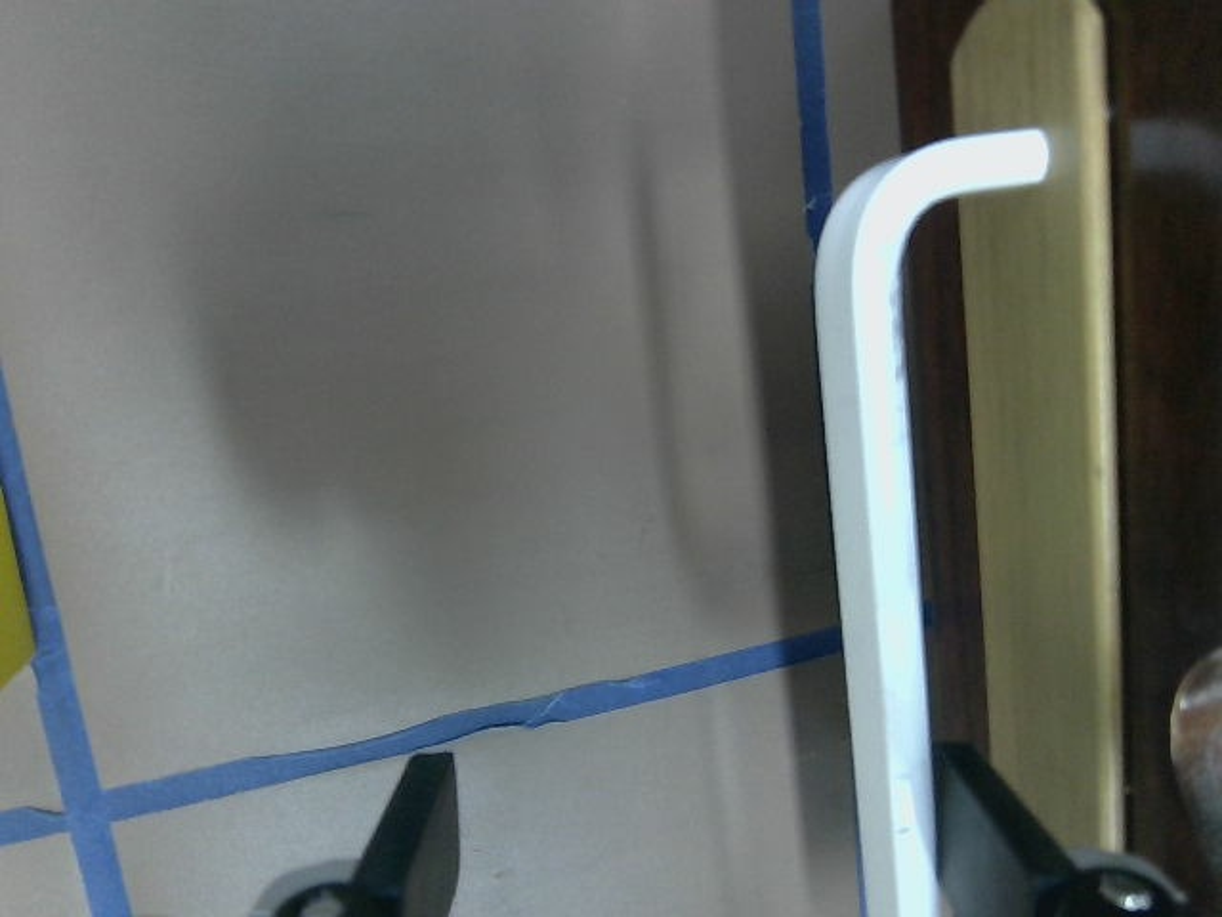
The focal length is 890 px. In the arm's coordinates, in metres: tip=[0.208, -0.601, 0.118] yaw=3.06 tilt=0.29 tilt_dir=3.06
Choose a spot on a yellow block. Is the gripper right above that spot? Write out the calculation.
Yellow block: at (14, 616)
Where the gripper would land: (547, 605)
Offset right in the image: about -0.143 m
Offset up in the image: about 0.014 m
Image right, in the arm's axes = (cos(yaw), sin(yaw)) = (cos(3.06), sin(3.06)) = (-0.997, 0.082)
Image up, in the arm's axes = (-sin(yaw), cos(yaw)) = (-0.082, -0.997)
Move = offset right * image right + offset up * image up = -0.143 * (-0.997, 0.082) + 0.014 * (-0.082, -0.997) = (0.141, -0.026) m
New position = tip + move = (0.208, -0.601) + (0.141, -0.026) = (0.349, -0.627) m
Length of the move = sqrt(0.141^2 + (-0.026)^2) = 0.143 m
Lined up (within 0.02 m)? 0.143 >= 0.02, so no
